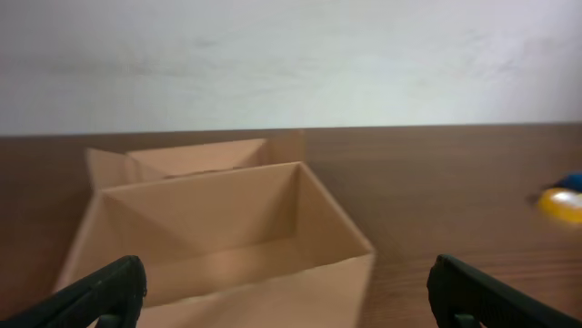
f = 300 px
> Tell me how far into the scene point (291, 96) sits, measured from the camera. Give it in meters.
0.608 metres
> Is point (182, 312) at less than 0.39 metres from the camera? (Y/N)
Y
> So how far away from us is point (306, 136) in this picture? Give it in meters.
0.608 metres
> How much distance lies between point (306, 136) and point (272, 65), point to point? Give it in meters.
0.154 metres
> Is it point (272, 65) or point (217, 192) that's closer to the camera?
Point (217, 192)
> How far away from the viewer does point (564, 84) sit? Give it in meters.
0.700 metres
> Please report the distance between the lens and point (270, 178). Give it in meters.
0.302 metres
